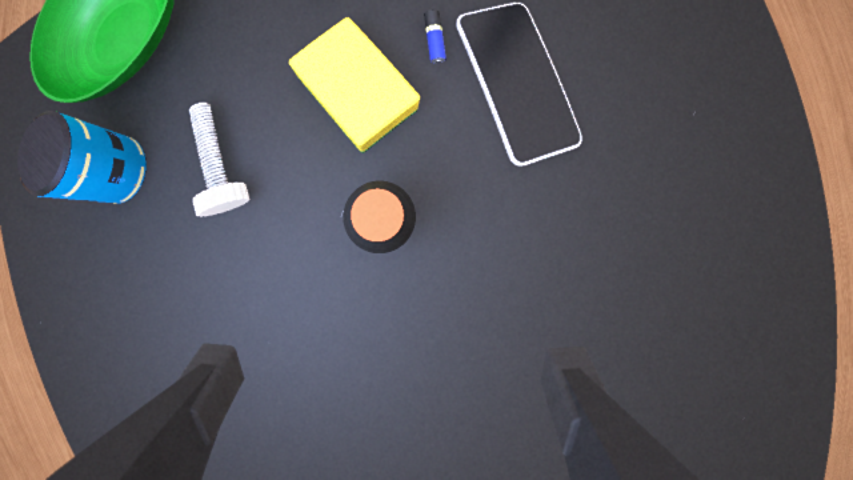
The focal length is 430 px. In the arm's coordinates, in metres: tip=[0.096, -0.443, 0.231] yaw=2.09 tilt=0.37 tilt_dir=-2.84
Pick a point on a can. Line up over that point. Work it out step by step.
Can: at (79, 160)
Spot straight below the gripper: (391, 266)
Gap right in the picture ≈ -0.237 m
Gap up in the picture ≈ 0.088 m
Picture right, in the arm's axes = (cos(yaw), sin(yaw)) = (cos(2.09), sin(2.09)) = (-0.496, 0.868)
Picture up, in the arm's axes = (-sin(yaw), cos(yaw)) = (-0.868, -0.496)
Move = gap right × picture right + gap up × picture up = -0.237 × (-0.496, 0.868) + 0.088 × (-0.868, -0.496) = (0.041, -0.249) m
New position = tip + move = (0.096, -0.443) + (0.041, -0.249) = (0.137, -0.692) m
Length of the move = √(0.041² + (-0.249)²) = 0.252 m
Lined up to begin with (within 0.02 m)? 0.252 ≥ 0.02, so no
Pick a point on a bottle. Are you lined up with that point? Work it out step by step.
Bottle: at (379, 216)
Spot straight below the gripper: (391, 266)
Gap right in the picture ≈ -0.005 m
Gap up in the picture ≈ 0.040 m
Picture right, in the arm's axes = (cos(yaw), sin(yaw)) = (cos(2.09), sin(2.09)) = (-0.496, 0.868)
Picture up, in the arm's axes = (-sin(yaw), cos(yaw)) = (-0.868, -0.496)
Move = gap right × picture right + gap up × picture up = -0.005 × (-0.496, 0.868) + 0.040 × (-0.868, -0.496) = (-0.032, -0.024) m
New position = tip + move = (0.096, -0.443) + (-0.032, -0.024) = (0.064, -0.467) m
Length of the move = √((-0.032)² + (-0.024)²) = 0.040 m
Lined up (within 0.02 m)? 0.040 ≥ 0.02, so no
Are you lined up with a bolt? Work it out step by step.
Bolt: at (213, 168)
Spot straight below the gripper: (391, 266)
Gap right in the picture ≈ -0.148 m
Gap up in the picture ≈ 0.086 m
Picture right, in the arm's axes = (cos(yaw), sin(yaw)) = (cos(2.09), sin(2.09)) = (-0.496, 0.868)
Picture up, in the arm's axes = (-sin(yaw), cos(yaw)) = (-0.868, -0.496)
Move = gap right × picture right + gap up × picture up = -0.148 × (-0.496, 0.868) + 0.086 × (-0.868, -0.496) = (-0.001, -0.171) m
New position = tip + move = (0.096, -0.443) + (-0.001, -0.171) = (0.095, -0.614) m
Length of the move = √((-0.001)² + (-0.171)²) = 0.171 m
Lined up (within 0.02 m)? 0.171 ≥ 0.02, so no
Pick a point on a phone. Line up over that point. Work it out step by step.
Phone: at (519, 83)
Spot straight below the gripper: (391, 266)
Gap right in the picture ≈ 0.117 m
Gap up in the picture ≈ 0.164 m
Picture right, in the arm's axes = (cos(yaw), sin(yaw)) = (cos(2.09), sin(2.09)) = (-0.496, 0.868)
Picture up, in the arm's axes = (-sin(yaw), cos(yaw)) = (-0.868, -0.496)
Move = gap right × picture right + gap up × picture up = 0.117 × (-0.496, 0.868) + 0.164 × (-0.868, -0.496) = (-0.200, 0.020) m
New position = tip + move = (0.096, -0.443) + (-0.200, 0.020) = (-0.104, -0.423) m
Length of the move = √((-0.200)² + 0.020²) = 0.201 m
Lined up to begin with (within 0.02 m)? 0.201 ≥ 0.02, so no
